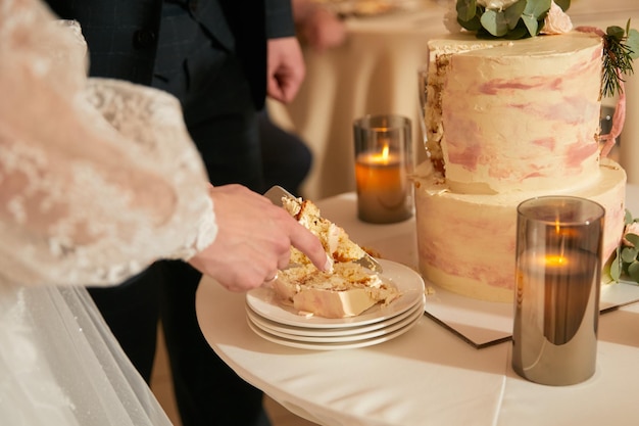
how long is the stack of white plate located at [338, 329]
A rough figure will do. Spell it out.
sixteen centimetres
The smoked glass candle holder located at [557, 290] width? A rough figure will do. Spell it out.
seven centimetres
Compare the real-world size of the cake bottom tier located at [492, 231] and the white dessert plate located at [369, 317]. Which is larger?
the cake bottom tier
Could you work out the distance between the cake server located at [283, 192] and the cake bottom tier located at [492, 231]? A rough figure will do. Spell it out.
twenty-two centimetres
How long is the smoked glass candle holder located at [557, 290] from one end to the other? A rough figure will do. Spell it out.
sixteen centimetres
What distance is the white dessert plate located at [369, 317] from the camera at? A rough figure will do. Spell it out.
one hundred twenty-six centimetres
